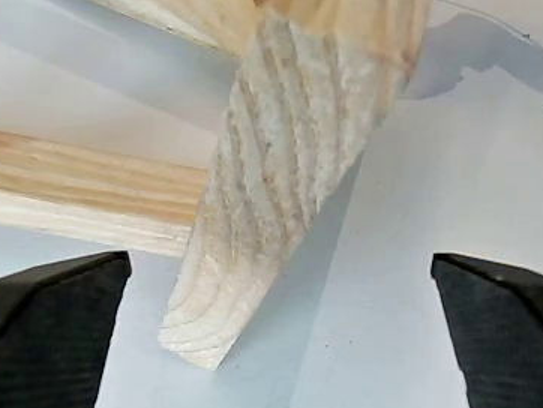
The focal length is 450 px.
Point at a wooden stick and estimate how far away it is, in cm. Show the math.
Pixel: (336, 44)
Edges: (243, 59), (375, 125)
Span in pixels = √((375 − 243)² + (125 − 59)²) = 148 px
Real span ≈ 2.7 cm
Distance from the camera = focal length × real span ÷ span in pixels = 450 × 2.7 ÷ 148 = 8.2 cm
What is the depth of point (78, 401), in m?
0.081
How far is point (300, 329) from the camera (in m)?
0.190
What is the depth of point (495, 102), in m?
0.335
